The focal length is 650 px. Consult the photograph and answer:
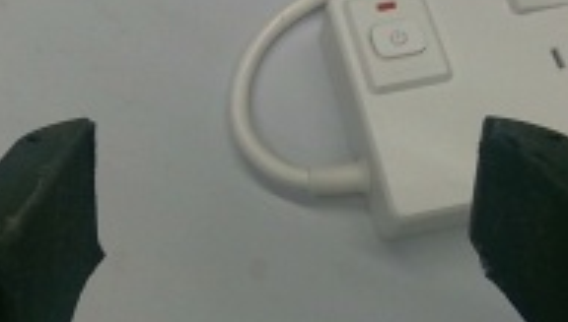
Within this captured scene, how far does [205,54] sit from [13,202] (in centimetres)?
18.3

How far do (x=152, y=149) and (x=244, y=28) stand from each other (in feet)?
0.203

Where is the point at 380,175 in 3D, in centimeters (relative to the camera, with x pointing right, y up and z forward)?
(3.0, -0.4, 20.9)

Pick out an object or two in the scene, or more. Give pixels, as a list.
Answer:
- looped white cable (244, 110)

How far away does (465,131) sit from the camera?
0.214 meters

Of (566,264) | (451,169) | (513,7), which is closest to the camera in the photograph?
(566,264)

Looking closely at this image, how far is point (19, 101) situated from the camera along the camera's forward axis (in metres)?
0.238

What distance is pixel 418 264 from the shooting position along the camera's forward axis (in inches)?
8.77

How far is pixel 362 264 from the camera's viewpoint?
0.728 feet

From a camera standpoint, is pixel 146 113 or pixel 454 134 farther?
pixel 146 113

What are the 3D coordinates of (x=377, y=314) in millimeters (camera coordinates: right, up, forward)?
(30, -50, 216)

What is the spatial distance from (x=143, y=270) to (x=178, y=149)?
4.6 centimetres

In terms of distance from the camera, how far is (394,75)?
0.219 m

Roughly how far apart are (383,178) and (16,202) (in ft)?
0.492

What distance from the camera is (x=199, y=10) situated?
0.841ft

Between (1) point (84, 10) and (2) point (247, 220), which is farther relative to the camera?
(1) point (84, 10)

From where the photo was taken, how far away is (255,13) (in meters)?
0.257

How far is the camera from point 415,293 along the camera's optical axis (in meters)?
0.219
